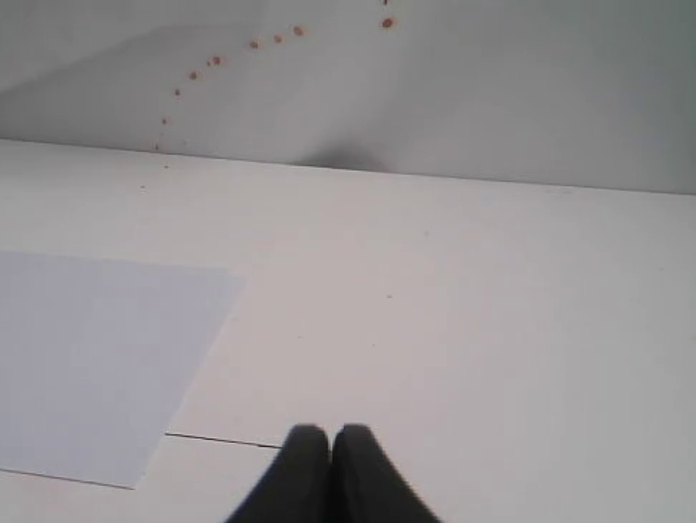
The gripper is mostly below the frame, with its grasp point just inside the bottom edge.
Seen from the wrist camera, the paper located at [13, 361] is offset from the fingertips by 18.1 centimeters left.
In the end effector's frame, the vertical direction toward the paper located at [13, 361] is down.
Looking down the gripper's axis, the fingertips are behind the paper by 29.0 centimeters.
